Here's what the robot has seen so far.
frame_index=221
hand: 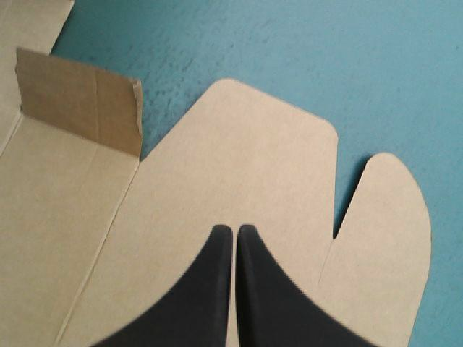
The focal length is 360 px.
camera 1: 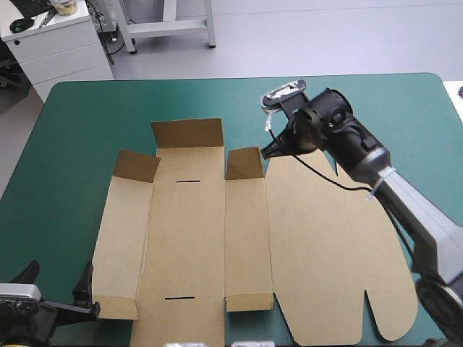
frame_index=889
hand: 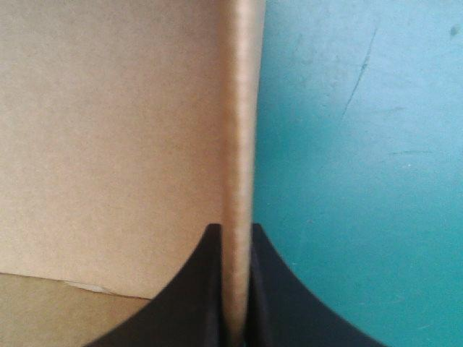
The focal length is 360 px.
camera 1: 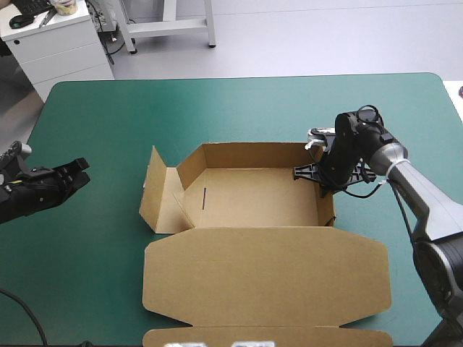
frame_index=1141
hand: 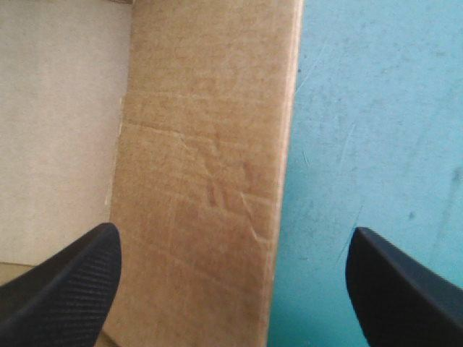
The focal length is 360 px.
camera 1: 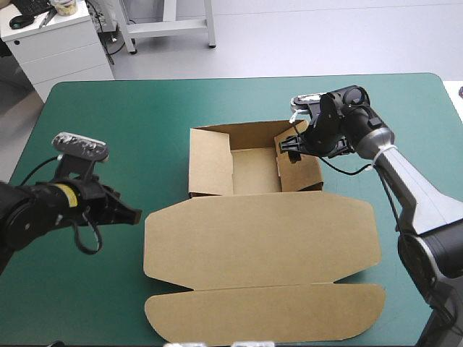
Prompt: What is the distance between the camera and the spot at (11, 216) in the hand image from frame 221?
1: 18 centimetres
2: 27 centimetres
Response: 2

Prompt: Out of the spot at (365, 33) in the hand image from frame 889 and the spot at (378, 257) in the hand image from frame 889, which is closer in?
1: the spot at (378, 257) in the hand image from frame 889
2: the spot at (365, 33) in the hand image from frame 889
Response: 2

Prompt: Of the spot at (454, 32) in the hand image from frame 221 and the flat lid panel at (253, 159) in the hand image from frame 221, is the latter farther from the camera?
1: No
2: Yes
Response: 1

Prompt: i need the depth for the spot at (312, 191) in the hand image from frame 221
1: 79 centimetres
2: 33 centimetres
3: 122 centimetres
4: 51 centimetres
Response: 2

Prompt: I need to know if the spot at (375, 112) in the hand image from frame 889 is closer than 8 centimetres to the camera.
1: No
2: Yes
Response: 1

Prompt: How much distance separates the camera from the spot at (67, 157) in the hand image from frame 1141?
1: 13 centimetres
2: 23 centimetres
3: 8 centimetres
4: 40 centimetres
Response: 2

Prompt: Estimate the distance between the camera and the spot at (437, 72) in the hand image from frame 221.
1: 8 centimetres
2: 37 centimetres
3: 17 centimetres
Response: 2

